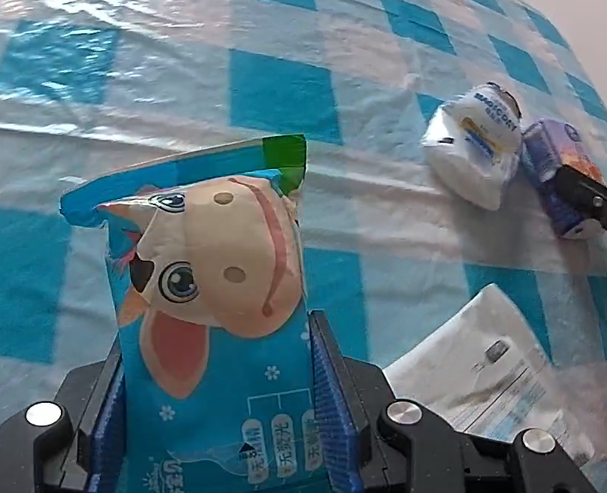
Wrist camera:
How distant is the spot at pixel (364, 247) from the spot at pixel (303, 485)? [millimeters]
About 113mm.

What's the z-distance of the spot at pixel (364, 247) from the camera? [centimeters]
About 19.6cm.

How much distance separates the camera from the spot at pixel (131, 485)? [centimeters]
About 8.9cm.

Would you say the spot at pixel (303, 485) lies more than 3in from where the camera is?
Yep.

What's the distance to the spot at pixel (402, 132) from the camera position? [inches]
About 9.5in.

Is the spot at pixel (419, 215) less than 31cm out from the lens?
Yep.

